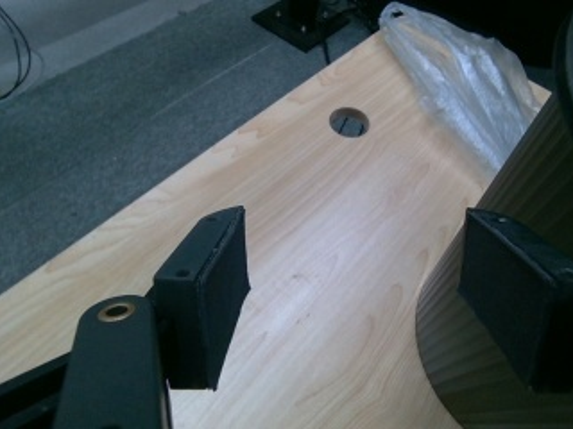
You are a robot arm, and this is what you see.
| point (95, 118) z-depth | 1.334 metres |
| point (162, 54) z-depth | 1.506 metres |
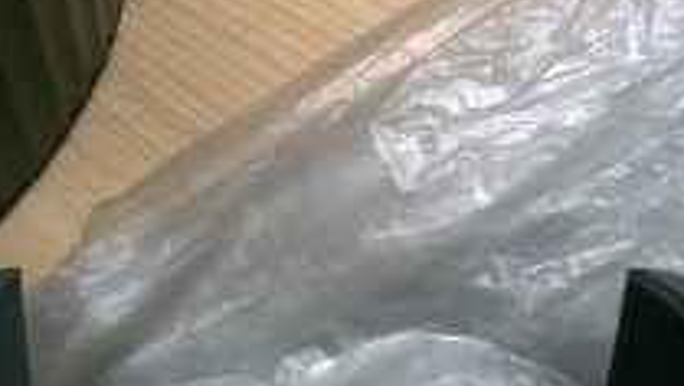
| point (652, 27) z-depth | 0.149 metres |
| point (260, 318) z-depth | 0.106 metres |
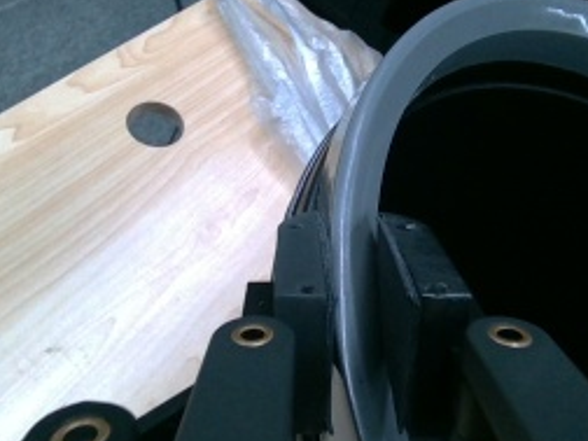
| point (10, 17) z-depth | 1.262 metres |
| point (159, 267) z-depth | 0.391 metres |
